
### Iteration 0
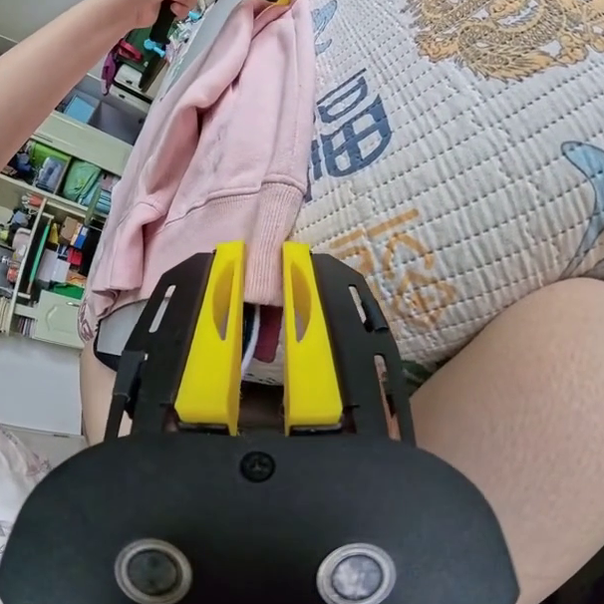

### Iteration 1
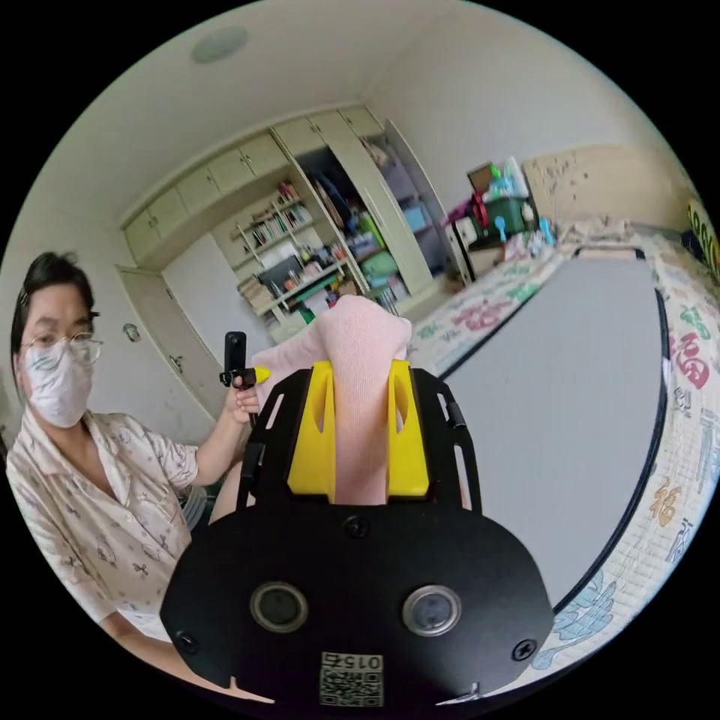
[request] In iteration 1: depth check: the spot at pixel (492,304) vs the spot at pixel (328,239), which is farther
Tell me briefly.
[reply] The spot at pixel (328,239) is farther.
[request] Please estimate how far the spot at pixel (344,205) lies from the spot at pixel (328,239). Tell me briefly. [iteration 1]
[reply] Around 521 mm, point to point.
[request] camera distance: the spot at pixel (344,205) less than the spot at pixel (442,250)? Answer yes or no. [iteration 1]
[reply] yes
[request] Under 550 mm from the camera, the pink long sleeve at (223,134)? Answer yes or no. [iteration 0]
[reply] yes
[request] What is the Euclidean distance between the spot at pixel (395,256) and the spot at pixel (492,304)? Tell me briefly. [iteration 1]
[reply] 2184 mm
